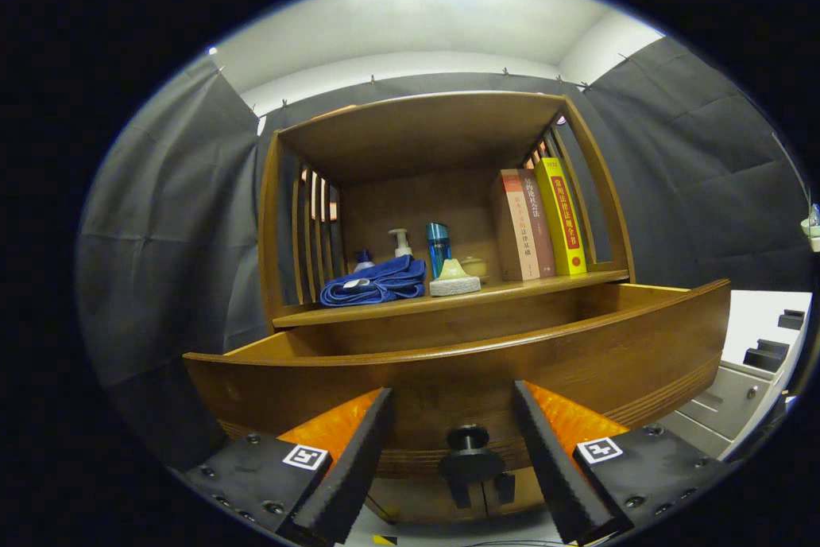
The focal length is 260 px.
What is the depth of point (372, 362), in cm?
15.6
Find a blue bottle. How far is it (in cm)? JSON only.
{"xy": [438, 243], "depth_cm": 68.4}
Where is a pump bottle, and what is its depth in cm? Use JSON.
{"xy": [401, 241], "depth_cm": 71.4}
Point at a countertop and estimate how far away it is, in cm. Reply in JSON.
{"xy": [542, 288], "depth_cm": 35.1}
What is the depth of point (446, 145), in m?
0.570
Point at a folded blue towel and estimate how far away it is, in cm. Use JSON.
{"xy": [375, 281], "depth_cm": 47.6}
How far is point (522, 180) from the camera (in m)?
0.551
